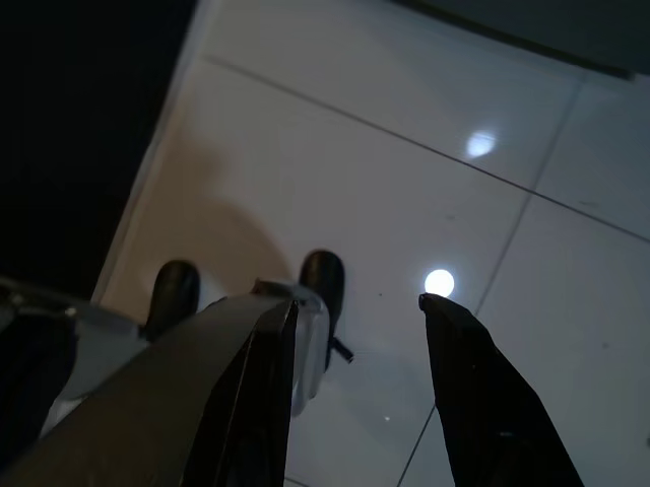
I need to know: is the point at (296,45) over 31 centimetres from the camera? Yes
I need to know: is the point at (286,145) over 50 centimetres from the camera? Yes
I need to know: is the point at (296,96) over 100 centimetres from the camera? No
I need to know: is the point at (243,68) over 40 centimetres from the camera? Yes
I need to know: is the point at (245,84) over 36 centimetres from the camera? Yes
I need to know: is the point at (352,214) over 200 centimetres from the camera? No
